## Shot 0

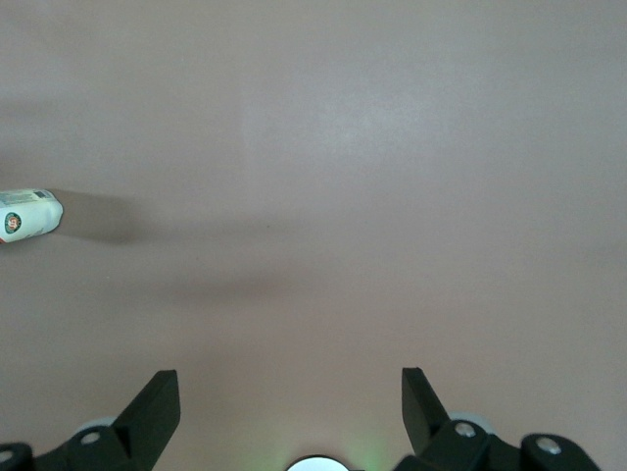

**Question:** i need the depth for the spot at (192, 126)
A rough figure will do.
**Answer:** 61 cm

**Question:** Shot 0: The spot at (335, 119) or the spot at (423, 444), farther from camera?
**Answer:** The spot at (335, 119)

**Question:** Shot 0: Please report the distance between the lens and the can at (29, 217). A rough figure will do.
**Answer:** 53 cm

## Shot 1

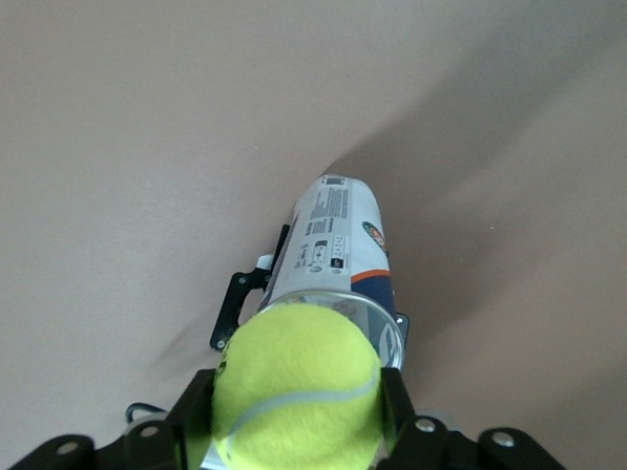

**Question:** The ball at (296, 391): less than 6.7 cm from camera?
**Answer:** No

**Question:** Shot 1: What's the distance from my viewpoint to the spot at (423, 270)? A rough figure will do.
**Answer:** 40 cm

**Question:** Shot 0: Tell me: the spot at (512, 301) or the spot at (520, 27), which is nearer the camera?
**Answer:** The spot at (520, 27)

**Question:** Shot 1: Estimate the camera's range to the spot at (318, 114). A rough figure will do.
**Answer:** 35 cm

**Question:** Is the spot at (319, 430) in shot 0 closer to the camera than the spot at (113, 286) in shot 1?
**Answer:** No

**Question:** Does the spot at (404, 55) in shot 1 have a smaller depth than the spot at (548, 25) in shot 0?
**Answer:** Yes

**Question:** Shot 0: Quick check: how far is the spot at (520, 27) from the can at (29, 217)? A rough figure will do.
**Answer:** 79 cm

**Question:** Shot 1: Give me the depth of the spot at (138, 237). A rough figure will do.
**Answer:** 40 cm

